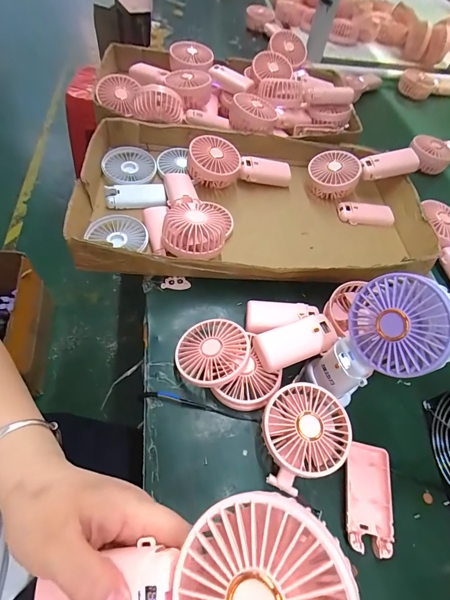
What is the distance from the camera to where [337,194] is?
0.58 m

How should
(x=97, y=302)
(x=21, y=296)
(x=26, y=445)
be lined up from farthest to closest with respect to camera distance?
(x=97, y=302) → (x=21, y=296) → (x=26, y=445)

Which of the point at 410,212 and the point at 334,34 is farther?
the point at 334,34

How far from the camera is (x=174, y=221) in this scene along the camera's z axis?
45.1cm

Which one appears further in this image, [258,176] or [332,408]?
[258,176]

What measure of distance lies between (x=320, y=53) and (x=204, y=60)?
389mm

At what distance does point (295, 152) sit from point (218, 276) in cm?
32.3

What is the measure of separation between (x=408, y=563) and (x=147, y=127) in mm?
668

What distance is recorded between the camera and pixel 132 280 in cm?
126.6

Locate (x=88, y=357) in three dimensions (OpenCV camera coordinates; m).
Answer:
(-0.473, 0.199, 1.137)

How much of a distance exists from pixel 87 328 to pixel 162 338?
2.858 ft

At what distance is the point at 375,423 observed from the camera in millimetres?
386

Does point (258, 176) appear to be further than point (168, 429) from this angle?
Yes

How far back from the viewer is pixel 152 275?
45.9cm

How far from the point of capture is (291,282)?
1.569 ft

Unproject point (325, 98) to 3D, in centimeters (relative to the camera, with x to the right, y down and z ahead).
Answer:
(19.9, -39.7, 64.7)

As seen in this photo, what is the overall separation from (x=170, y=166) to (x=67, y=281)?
0.86m

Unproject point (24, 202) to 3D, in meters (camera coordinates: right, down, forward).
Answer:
(-0.837, -0.406, 1.374)

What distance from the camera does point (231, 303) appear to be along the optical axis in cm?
45.5

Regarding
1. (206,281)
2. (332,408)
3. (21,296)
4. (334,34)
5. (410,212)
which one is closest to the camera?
(332,408)

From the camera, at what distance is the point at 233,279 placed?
0.47m

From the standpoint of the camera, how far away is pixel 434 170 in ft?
2.22

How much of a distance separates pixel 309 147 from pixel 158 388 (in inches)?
19.81
